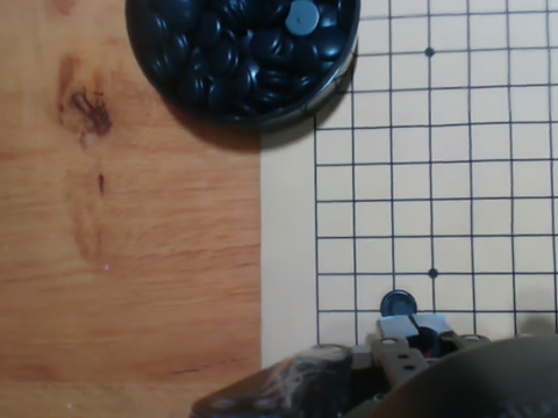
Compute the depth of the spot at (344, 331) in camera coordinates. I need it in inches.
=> around 12.6 in
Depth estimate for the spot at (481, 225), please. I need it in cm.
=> around 31.0 cm
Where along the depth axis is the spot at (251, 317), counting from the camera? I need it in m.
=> around 0.331 m
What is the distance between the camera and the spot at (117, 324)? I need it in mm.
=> around 344 mm
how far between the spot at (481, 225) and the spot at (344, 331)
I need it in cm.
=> around 10.5 cm
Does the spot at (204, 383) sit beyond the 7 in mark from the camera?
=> yes
